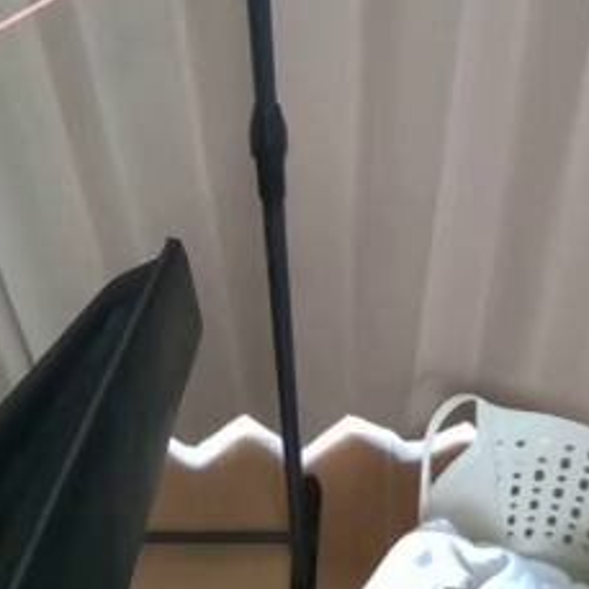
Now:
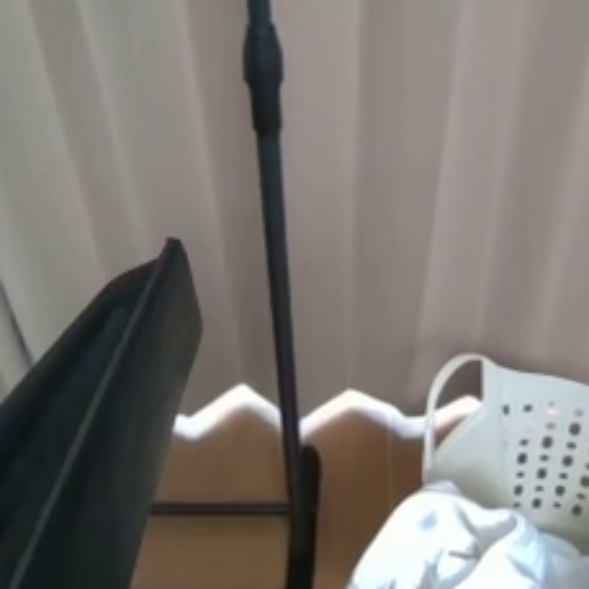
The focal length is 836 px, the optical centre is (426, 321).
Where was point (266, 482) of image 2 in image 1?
[268, 510]
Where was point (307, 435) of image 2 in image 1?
[308, 464]
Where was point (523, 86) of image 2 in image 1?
[515, 139]
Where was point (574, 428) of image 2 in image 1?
[565, 462]
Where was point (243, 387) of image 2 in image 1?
[245, 417]
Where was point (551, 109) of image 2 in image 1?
[542, 160]
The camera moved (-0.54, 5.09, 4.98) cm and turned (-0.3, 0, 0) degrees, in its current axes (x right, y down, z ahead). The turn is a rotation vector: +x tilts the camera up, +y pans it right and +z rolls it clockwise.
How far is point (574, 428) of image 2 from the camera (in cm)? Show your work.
Same point in image 1: (565, 462)
Lens distortion: small
With the camera's turn undone = (565, 462) rotated by (0.3, 0, 0) degrees = (565, 458)
Shift in y = 458 − 428 = 30 px
Pixels from centre = 458 − 321 = 137 px
Depth = (focal length × move down − pixels from centre × move ahead) ÷ shift = (836 × 5.09 − 137 × 4.98) ÷ 30 = (4255.24 − 682.26) ÷ 30 = 3572.98 ÷ 30 = 119.1 cm
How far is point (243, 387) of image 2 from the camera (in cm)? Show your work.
Same point in image 1: (245, 417)
Lens distortion: small
With the camera's turn undone = (245, 417) rotated by (0.3, 0, 0) degrees = (245, 413)
Shift in y = 413 − 387 = 26 px
Pixels from centre = 413 − 321 = 92 px
Depth = (focal length × move down − pixels from centre × move ahead) ÷ shift = (836 × 5.09 − 92 × 4.98) ÷ 26 = (4255.24 − 458.16) ÷ 26 = 3797.08 ÷ 26 = 146.0 cm
